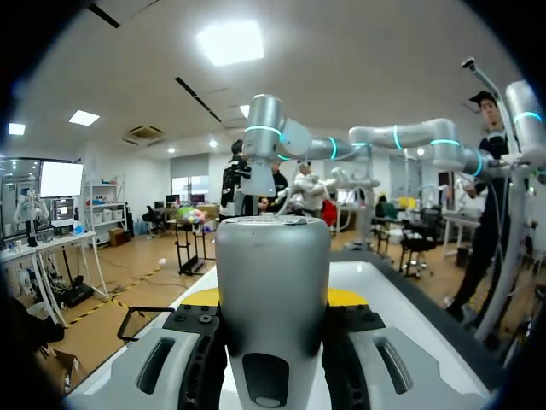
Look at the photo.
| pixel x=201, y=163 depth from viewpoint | 482.5 centimeters. |
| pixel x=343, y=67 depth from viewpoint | 164.4 centimeters. |
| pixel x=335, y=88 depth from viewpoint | 218.2 centimeters. |
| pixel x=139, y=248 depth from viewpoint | 299.2 centimeters. |
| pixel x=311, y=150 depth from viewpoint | 60.6 centimeters. |
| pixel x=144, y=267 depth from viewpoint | 211.8 centimeters. |
